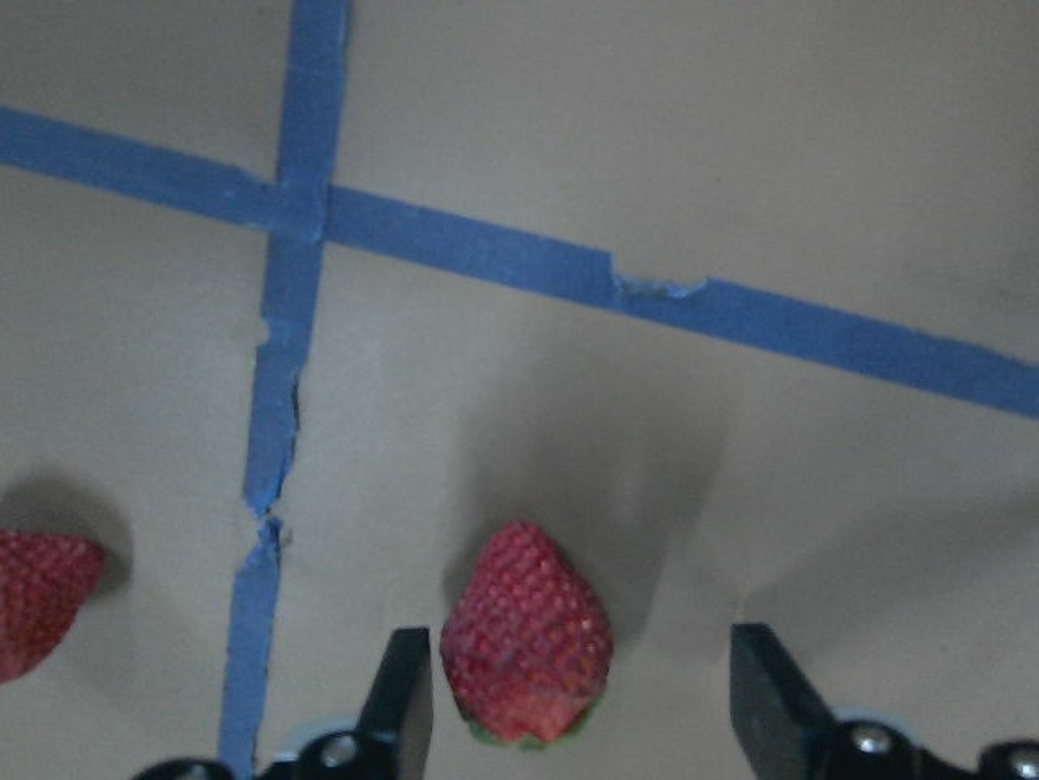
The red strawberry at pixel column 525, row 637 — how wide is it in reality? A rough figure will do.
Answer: About 1 in
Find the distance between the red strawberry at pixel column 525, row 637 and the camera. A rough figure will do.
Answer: About 5 in
